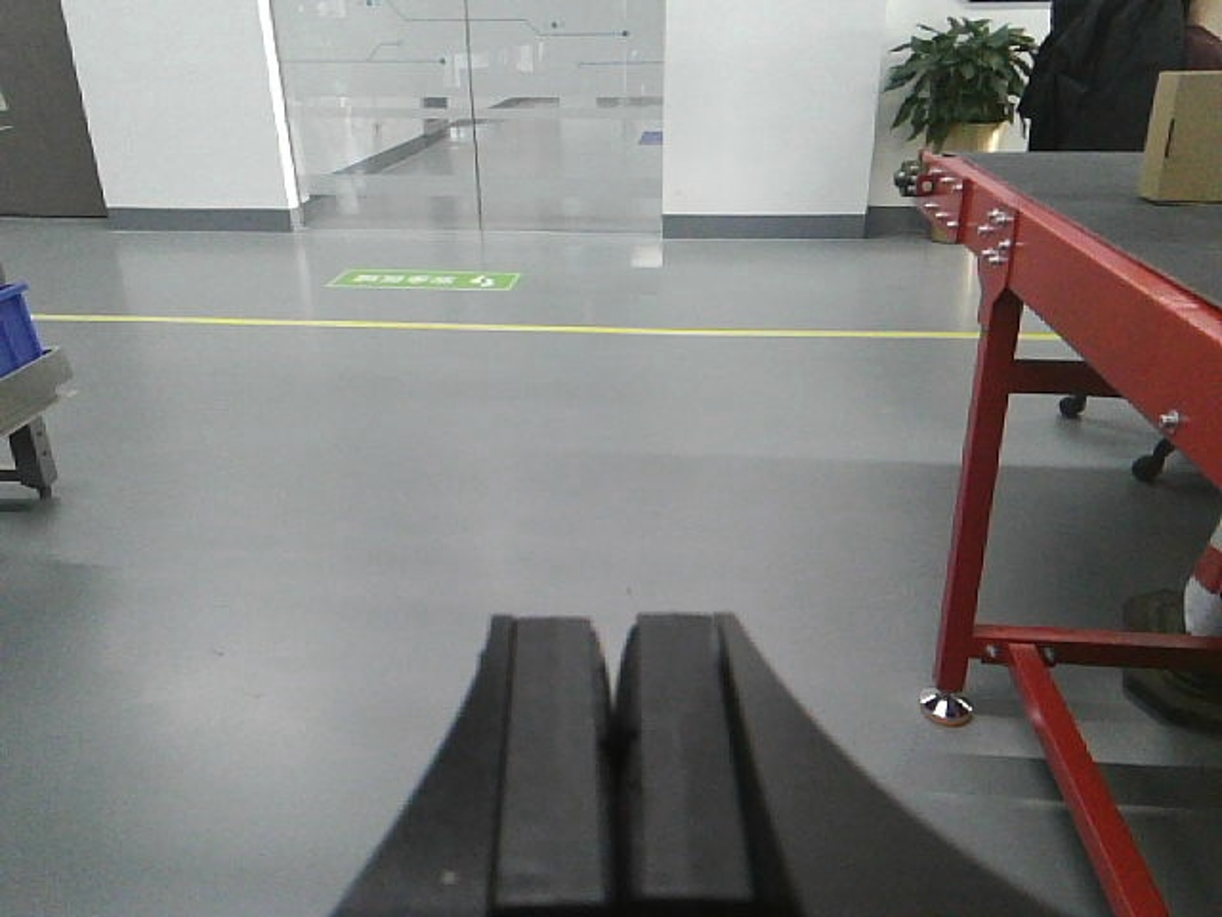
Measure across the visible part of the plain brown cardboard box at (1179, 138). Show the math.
Physical size: about 16.5 cm
Opposite edges: (1179, 71), (1179, 203)
Apparent size = 203 - 71 = 132 px
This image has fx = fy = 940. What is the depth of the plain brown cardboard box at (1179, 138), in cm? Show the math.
Depth = focal length * physical size / apparent size = 940 * 16.5 / 132 = 117.5 cm
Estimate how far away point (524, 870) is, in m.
0.078
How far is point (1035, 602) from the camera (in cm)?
170.3
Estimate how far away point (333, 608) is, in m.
1.716
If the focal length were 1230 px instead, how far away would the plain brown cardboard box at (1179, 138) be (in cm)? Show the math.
Depth = focal length * physical size / apparent size = 1230 * 16.5 / 132 = 153.8 cm
